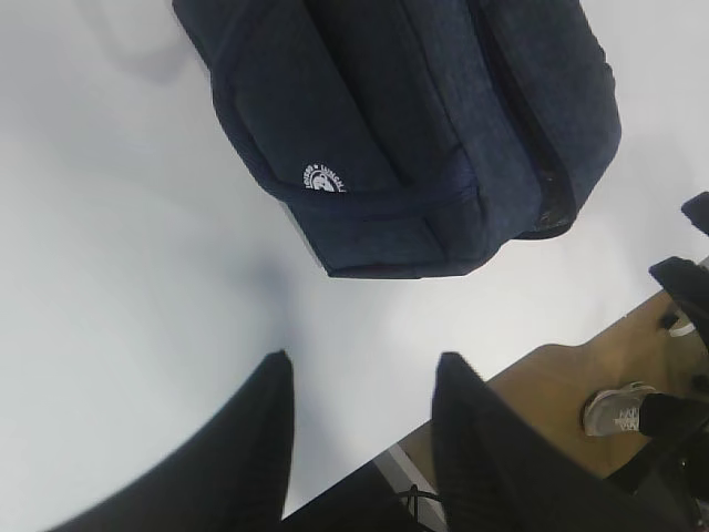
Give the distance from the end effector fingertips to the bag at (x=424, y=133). around 160 mm
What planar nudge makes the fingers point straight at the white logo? left 24 mm, up 6 mm
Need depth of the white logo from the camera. around 295 mm
